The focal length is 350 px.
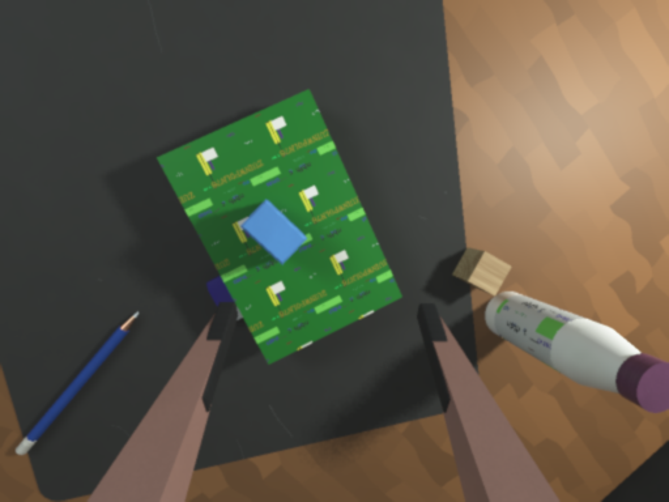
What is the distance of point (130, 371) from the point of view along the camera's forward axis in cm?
29.6

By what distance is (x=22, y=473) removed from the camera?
11.61 inches

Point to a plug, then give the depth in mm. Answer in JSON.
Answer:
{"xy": [220, 293], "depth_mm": 288}

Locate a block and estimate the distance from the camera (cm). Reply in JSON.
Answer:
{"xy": [273, 232], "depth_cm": 22.8}

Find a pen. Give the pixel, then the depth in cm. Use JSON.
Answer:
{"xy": [75, 386], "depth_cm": 28.3}

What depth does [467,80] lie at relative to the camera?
30.5cm

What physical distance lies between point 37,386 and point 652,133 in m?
0.591

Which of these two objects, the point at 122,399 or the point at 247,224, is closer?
the point at 247,224

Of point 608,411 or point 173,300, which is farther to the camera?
point 608,411

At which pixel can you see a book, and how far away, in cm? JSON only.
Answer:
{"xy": [311, 198], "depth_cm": 26.4}

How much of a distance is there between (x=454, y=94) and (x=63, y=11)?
30.9 centimetres

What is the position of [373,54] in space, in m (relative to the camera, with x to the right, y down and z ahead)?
(0.032, -0.163, 0.291)

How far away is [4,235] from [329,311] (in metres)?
0.257

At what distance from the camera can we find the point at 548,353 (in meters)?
0.254

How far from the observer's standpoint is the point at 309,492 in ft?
1.090

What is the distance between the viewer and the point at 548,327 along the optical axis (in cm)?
26.0

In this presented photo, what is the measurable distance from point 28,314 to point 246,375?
17.9 centimetres

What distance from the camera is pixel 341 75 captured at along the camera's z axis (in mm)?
289

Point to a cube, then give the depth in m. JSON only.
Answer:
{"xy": [481, 271], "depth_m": 0.296}

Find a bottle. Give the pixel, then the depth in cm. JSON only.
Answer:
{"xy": [580, 349], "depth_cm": 23.1}

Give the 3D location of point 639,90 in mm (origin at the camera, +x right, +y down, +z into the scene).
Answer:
(284, -149, 328)

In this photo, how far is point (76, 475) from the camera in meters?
0.300

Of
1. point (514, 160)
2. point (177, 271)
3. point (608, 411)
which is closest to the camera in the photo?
point (177, 271)
